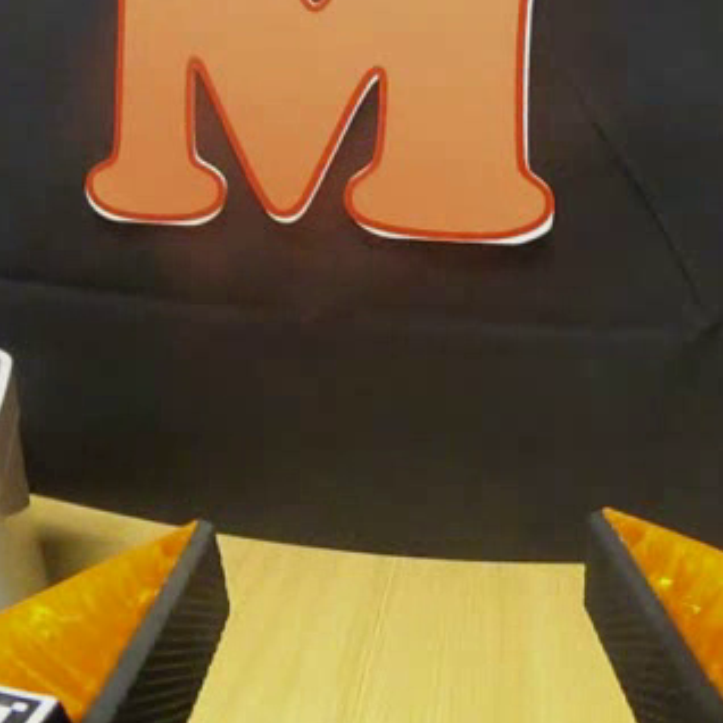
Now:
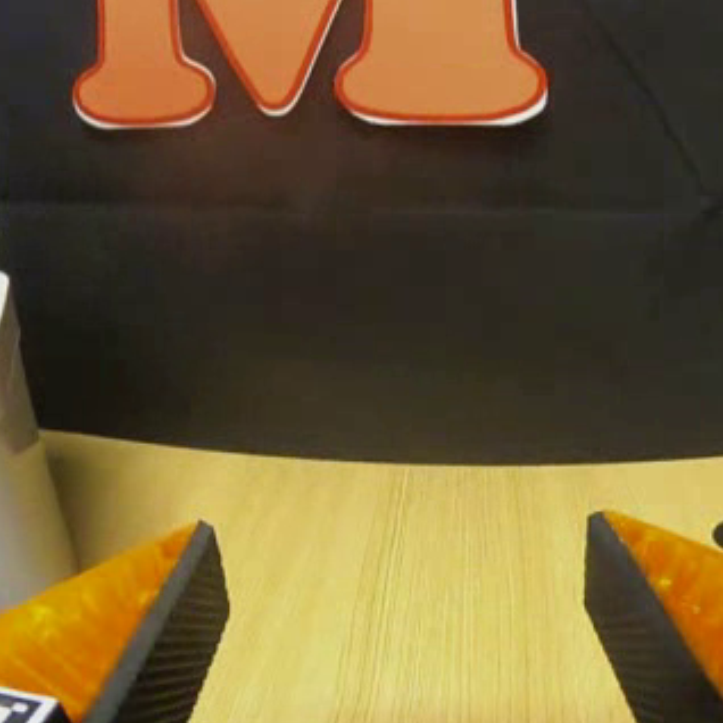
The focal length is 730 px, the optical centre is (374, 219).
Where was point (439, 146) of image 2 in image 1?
[445, 261]
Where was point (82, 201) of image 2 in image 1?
[92, 288]
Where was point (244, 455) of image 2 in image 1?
[233, 540]
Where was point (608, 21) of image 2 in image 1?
[618, 140]
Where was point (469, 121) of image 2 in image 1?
[475, 239]
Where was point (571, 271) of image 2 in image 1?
[567, 383]
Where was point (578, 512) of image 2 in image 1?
[559, 614]
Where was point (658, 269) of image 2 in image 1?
[653, 383]
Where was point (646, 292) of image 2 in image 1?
[641, 405]
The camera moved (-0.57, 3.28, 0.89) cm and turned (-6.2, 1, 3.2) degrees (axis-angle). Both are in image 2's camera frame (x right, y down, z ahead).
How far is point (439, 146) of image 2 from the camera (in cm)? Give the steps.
In image 1: (445, 261)
Lens distortion: too large to triangulate
Depth ≈ 53.6 cm
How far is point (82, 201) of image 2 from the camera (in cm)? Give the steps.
In image 1: (92, 288)
Lens distortion: too large to triangulate
Depth ≈ 58.2 cm
